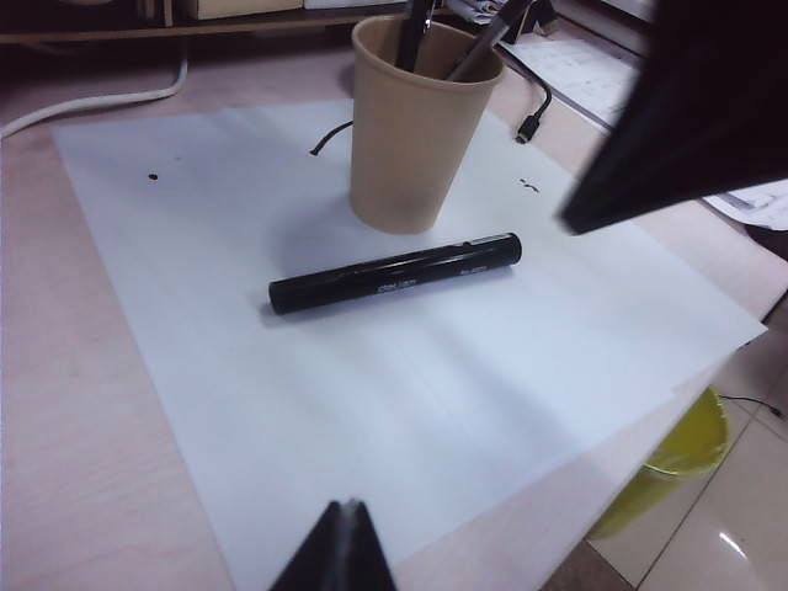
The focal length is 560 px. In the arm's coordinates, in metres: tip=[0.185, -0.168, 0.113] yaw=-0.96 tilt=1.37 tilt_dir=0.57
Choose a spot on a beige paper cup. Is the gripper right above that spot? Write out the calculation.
Beige paper cup: pixel (414, 120)
Going straight down, the gripper lands: below the picture
Error right in the picture ≈ 0.014 m
Error up in the picture ≈ 0.200 m
Picture right, in the arm's axes = (cos(yaw), sin(yaw)) = (cos(-0.96), sin(-0.96)) = (0.574, -0.819)
Picture up, in the arm's axes = (-sin(yaw), cos(yaw)) = (0.819, 0.574)
Move = error right × picture right + error up × picture up = 0.014 × (0.574, -0.819) + 0.200 × (0.819, 0.574) = (0.172, 0.103) m
Target = tip + move = (0.185, -0.168) + (0.172, 0.103) = (0.357, -0.065) m
Distance to move = √(0.172² + 0.103²) = 0.200 m
Lined up (within 0.02 m)? 0.200 ≥ 0.02, so no
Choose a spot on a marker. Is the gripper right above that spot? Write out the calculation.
Marker: pixel (392, 273)
Going straight down, the gripper lands: below the picture
Error right in the picture ≈ 0.016 m
Error up in the picture ≈ 0.163 m
Picture right, in the arm's axes = (cos(yaw), sin(yaw)) = (cos(-0.96), sin(-0.96)) = (0.574, -0.819)
Picture up, in the arm's axes = (-sin(yaw), cos(yaw)) = (0.819, 0.574)
Move = error right × picture right + error up × picture up = 0.016 × (0.574, -0.819) + 0.163 × (0.819, 0.574) = (0.143, 0.080) m
Target = tip + move = (0.185, -0.168) + (0.143, 0.080) = (0.328, -0.088) m
Distance to move = √(0.143² + 0.080²) = 0.164 m
Lined up (within 0.02 m)? 0.164 ≥ 0.02, so no
